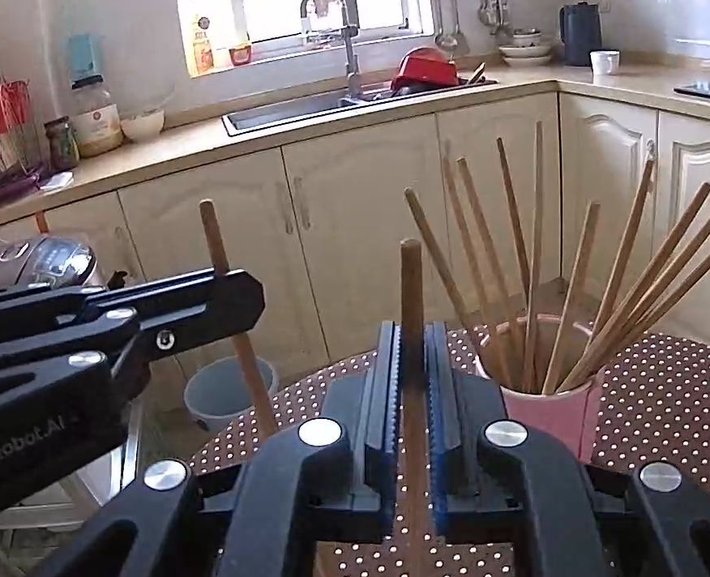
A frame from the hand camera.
What distance is the spot at x=133, y=126 from the camera at, in meters? Roughly is fine. Answer in a sentence.
=> Its depth is about 1.4 m.
What's the spatial distance between the spot at x=554, y=31 and the pink cup seen at x=560, y=409, in meters? Roughly is fine. Tell me briefly.
=> Approximately 2.1 m.
Can you tell me which is farther away, the spot at x=554, y=31 or the pink cup seen at x=560, y=409? Tell me briefly.
=> Farther: the spot at x=554, y=31
Let me know the depth of the spot at x=621, y=13. Answer in meters. Roughly is fine. Tell me briefly.
=> About 1.6 m from the camera.
How far from the camera would you say the spot at x=322, y=211 is, in meters? Roughly is fine. Answer in a sentence.
=> I'd estimate 1.3 m.
